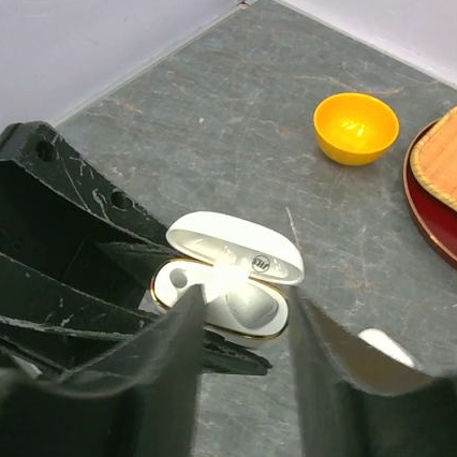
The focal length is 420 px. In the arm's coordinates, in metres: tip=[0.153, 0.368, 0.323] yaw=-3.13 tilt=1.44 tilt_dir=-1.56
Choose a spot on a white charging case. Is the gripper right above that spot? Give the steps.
White charging case: pixel (238, 255)
Where the gripper would land: (247, 304)
Gap right in the image ≈ -0.004 m
Gap up in the image ≈ 0.019 m
Image right, in the arm's axes = (cos(yaw), sin(yaw)) = (cos(-3.13), sin(-3.13)) = (-1.000, -0.012)
Image up, in the arm's axes = (-sin(yaw), cos(yaw)) = (0.012, -1.000)
Move = gap right × image right + gap up × image up = -0.004 × (-1.000, -0.012) + 0.019 × (0.012, -1.000) = (0.004, -0.019) m
New position = tip + move = (0.153, 0.368) + (0.004, -0.019) = (0.157, 0.349) m
Length of the move = √(0.004² + (-0.019)²) = 0.019 m
Lined up (within 0.02 m)? 0.019 < 0.02, so yes
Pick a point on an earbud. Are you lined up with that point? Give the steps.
Earbud: pixel (252, 307)
Where the gripper would land: (247, 304)
Gap right in the image ≈ 0.002 m
Gap up in the image ≈ 0.000 m
Image right, in the arm's axes = (cos(yaw), sin(yaw)) = (cos(-3.13), sin(-3.13)) = (-1.000, -0.012)
Image up, in the arm's axes = (-sin(yaw), cos(yaw)) = (0.012, -1.000)
Move = gap right × image right + gap up × image up = 0.002 × (-1.000, -0.012) + 0.000 × (0.012, -1.000) = (-0.002, 0.000) m
New position = tip + move = (0.153, 0.368) + (-0.002, 0.000) = (0.151, 0.368) m
Length of the move = √((-0.002)² + 0.000²) = 0.002 m
Lined up (within 0.02 m)? 0.002 < 0.02, so yes
